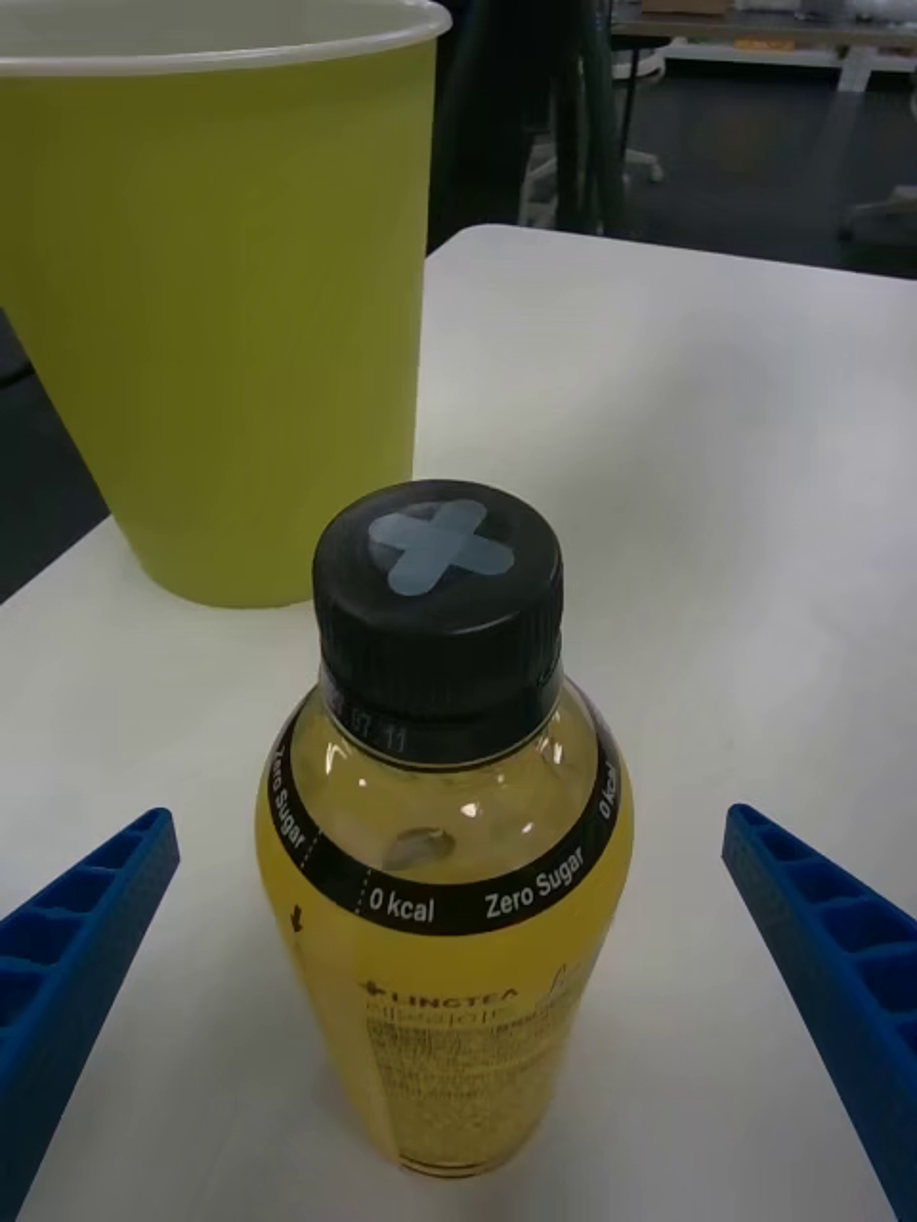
Seen from the camera, the cap near (425, 621) lies at a depth of 0.080 meters.
Width-wise, the cap near (425, 621) comes in at 0.028 meters.
The distance between the lens and the plastic bottle near (444, 850) is 0.098 meters.
The cap near (425, 621) and the plastic bottle near (444, 850) sit about 0.035 meters from each other.
